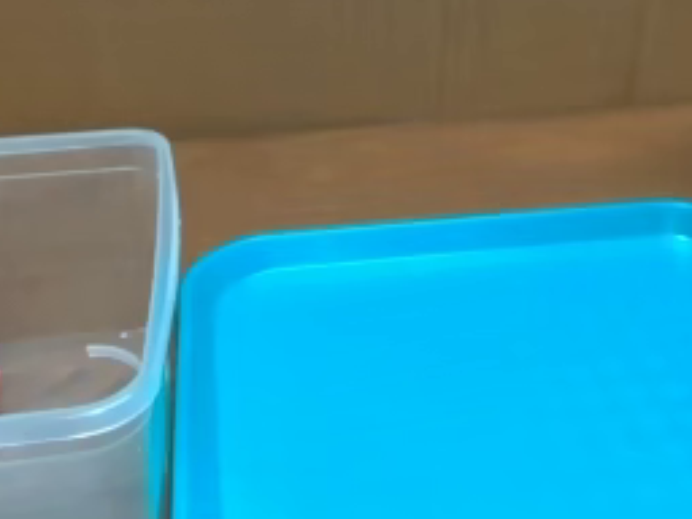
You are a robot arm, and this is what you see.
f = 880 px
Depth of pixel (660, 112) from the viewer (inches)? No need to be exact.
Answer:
25 inches
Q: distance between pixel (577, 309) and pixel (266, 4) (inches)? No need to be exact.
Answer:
12 inches
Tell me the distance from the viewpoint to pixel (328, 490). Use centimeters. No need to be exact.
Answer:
33 centimeters
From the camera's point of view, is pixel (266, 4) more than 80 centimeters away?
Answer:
No
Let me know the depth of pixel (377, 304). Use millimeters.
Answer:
433 millimeters
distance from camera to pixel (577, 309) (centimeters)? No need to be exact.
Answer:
43 centimeters
